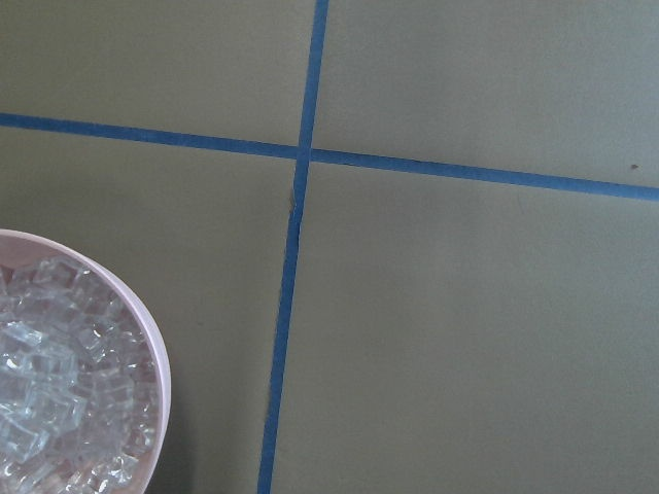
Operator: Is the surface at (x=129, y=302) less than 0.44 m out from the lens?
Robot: Yes
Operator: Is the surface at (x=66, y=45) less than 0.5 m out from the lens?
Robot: Yes
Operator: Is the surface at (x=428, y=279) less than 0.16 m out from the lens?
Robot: No
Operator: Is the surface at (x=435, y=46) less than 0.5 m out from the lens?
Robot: Yes
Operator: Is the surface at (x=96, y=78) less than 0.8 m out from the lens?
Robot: Yes
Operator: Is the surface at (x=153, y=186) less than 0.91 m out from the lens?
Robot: Yes
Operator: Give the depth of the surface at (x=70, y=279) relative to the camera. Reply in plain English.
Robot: 0.306 m or so.
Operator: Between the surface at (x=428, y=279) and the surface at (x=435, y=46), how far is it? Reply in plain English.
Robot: They're about 0.184 m apart.
